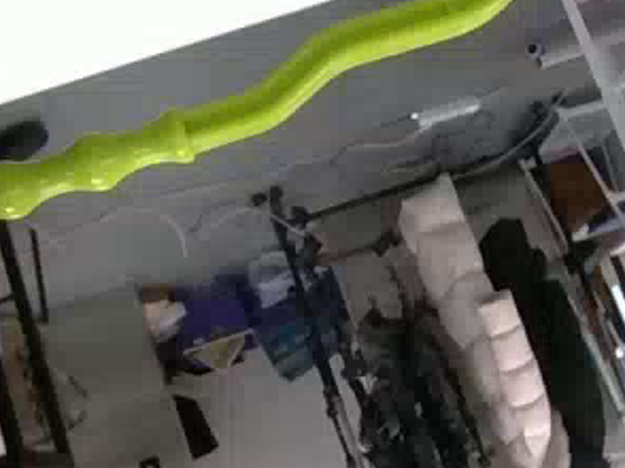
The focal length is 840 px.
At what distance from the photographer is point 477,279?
124.61 inches

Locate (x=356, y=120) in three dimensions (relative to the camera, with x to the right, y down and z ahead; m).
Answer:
(0.156, -0.398, 3.040)

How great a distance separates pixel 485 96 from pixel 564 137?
30.81 inches

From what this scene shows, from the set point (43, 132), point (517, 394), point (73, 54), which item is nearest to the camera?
point (73, 54)

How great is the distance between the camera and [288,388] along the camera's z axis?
16.381ft

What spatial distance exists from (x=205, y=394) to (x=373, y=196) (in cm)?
194.2

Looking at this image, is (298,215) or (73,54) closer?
(73,54)

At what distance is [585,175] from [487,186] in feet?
1.498

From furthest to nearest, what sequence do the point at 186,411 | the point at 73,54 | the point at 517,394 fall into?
the point at 186,411 → the point at 517,394 → the point at 73,54

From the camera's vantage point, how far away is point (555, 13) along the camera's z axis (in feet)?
9.092

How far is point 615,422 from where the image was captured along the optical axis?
11.127 ft

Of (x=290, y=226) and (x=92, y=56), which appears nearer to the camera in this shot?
(x=92, y=56)

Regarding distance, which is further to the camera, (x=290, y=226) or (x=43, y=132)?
(x=290, y=226)

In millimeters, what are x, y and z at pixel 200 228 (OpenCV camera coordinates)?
(-463, -16, 3499)

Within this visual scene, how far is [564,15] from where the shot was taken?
9.202ft

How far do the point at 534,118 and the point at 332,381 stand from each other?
138.5 centimetres

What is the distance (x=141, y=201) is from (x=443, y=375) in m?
1.360

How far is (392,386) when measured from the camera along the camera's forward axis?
3051 millimetres

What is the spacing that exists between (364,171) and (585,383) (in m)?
1.208

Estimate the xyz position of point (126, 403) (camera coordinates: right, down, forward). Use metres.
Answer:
(-0.840, 0.766, 3.716)

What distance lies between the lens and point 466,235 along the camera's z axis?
128.64 inches

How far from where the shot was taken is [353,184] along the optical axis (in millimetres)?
3551

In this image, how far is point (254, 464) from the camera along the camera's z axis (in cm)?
490.8
